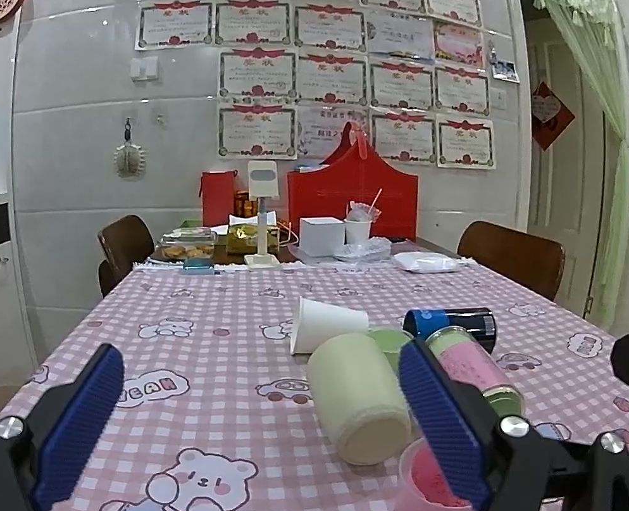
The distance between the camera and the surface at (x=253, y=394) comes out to thirty-eight centimetres.
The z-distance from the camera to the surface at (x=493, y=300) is sixty-nine centimetres.
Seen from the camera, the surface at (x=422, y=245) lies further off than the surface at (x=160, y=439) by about eighty-six centimetres.
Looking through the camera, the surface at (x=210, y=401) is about thirty-six centimetres away.
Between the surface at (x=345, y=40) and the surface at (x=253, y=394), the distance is one hundred thirty centimetres.
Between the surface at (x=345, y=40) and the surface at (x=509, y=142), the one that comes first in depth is the surface at (x=345, y=40).
